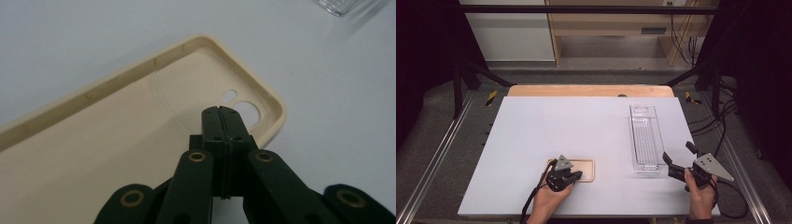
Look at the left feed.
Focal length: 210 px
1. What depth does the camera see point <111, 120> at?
About 4.3 inches.
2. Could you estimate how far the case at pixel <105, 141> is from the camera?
About 4.1 inches.
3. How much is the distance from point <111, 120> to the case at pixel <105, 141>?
About 0.5 inches.
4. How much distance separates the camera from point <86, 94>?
About 4.5 inches.
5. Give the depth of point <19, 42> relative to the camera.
About 4.9 inches.
